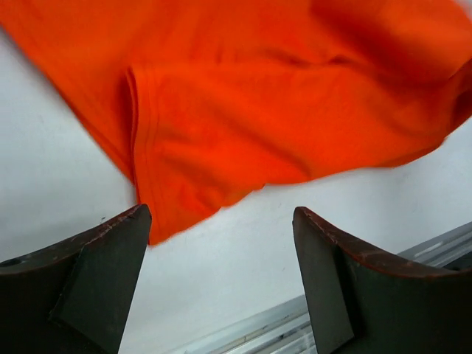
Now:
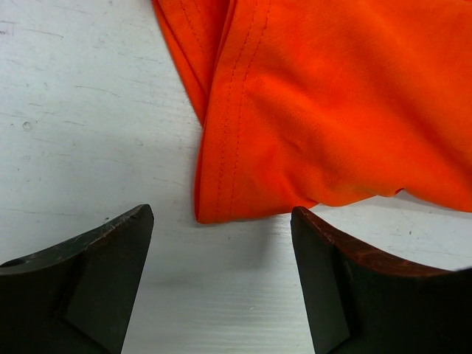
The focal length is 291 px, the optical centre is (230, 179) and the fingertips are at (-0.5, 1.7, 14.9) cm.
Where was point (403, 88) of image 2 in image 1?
[248, 127]
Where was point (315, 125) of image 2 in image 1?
[205, 163]
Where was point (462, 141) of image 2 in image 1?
[291, 145]
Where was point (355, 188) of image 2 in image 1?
[240, 191]
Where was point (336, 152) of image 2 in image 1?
[222, 174]
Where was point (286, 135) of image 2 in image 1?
[189, 174]
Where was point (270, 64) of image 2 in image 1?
[167, 136]
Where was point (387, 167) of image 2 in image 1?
[253, 174]
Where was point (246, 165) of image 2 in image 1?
[170, 199]
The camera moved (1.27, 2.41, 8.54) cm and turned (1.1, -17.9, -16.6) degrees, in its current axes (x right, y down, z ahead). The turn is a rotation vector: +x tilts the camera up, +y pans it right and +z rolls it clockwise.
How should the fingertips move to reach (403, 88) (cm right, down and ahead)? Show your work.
Match in image 1: (248, 127)
Lens distortion: small
Corrected for the turn = (248, 127) rotated by (-1.1, 17.9, 16.6) degrees = (358, 151)
Parallax in y = 151 - 88 = 63 px
Pixels from centre = 151 - 179 = -28 px
Depth = (focal length * move down - pixels from centre * move ahead) / parallax = (291 * 2.41 - (-28) * 8.54) / 63 = (701.31 - (-239.12)) / 63 = 940.43 / 63 = 14.9 cm
Right of the camera ~ 9.0 cm
Down from the camera ~ -4.8 cm
From the fingertips = (right, down, depth) - fingertips = (9.0, -4.8, 14.9) - (-0.5, 1.7, 14.9) = (9.5, -6.5, 0.0) cm
Between the fingers? no
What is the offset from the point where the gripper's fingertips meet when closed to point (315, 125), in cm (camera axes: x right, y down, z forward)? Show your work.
Match in image 1: (205, 163)
Lens distortion: small
Corrected for the turn = (205, 163) rotated by (-1.1, 17.9, 16.6) degrees = (301, 175)
Parallax in y = 175 - 125 = 50 px
Pixels from centre = 175 - 179 = -4 px
Depth = (focal length * move down - pixels from centre * move ahead) / parallax = (291 * 2.41 - (-4) * 8.54) / 50 = (701.31 - (-34.16)) / 50 = 735.47 / 50 = 14.7 cm
Right of the camera = (x - centre x) * depth / focal length = (315 - 230) * 14.7 / 291 = 4.3 cm
Down from the camera = (y - centre y) * depth / focal length = (125 - 179) * 14.7 / 291 = -2.7 cm
From the fingertips = (right, down, depth) - fingertips = (4.3, -2.7, 14.7) - (-0.5, 1.7, 14.9) = (4.8, -4.4, -0.2) cm
Between the fingers? no
